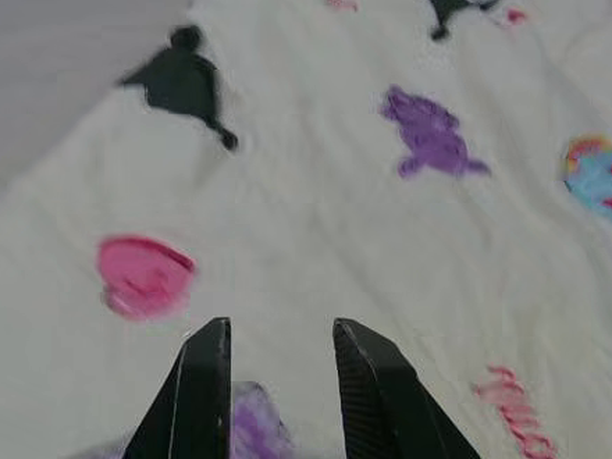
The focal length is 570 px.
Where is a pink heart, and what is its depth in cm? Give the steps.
Position in the image: (145, 274)
Endpoints: (102, 277), (192, 277)
Size in the image = 192 - 102 = 90 px
Physical size ≈ 5.8 cm
Depth = focal length × physical size / size in the image = 570 × 5.8 / 90 = 36.7 cm
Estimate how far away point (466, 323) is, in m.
0.38
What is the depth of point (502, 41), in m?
0.55
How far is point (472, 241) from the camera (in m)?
0.42
